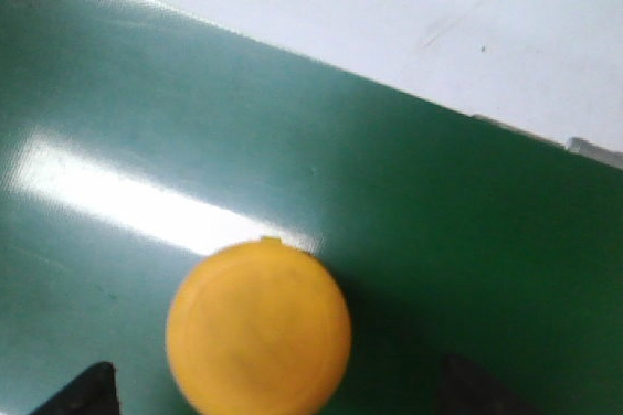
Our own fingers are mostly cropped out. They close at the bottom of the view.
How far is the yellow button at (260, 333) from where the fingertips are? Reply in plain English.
From the fingertips, the distance to the yellow button at (260, 333) comes to 19 mm.
